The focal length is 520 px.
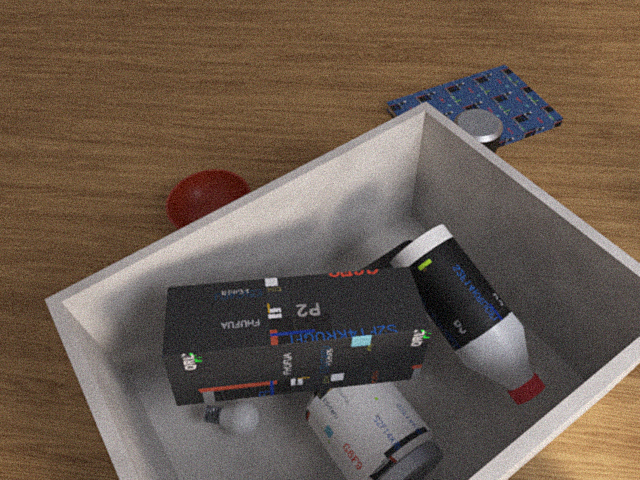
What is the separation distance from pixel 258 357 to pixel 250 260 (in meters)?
0.150

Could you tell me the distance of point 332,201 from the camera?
54.3cm

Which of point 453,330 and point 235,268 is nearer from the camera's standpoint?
point 453,330

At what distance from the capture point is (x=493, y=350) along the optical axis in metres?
0.447

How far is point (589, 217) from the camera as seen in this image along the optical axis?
65.3 centimetres

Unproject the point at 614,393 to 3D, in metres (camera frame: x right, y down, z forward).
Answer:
(0.293, 0.153, 0.520)

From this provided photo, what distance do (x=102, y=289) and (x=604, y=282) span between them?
0.419 meters

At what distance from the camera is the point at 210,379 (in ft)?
1.338

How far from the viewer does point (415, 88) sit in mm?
821

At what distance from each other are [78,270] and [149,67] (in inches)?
16.29

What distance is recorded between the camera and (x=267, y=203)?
0.483m

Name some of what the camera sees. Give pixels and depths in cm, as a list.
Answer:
- box (293, 334): 39.7 cm
- bottle (470, 312): 45.4 cm

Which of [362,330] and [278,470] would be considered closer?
[362,330]

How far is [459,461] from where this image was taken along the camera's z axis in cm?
48.6

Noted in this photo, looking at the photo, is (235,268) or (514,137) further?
(514,137)

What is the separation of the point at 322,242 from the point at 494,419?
0.825 feet

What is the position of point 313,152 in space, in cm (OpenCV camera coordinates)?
(-0.9, -12.5, 74.6)

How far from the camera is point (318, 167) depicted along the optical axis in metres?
0.492
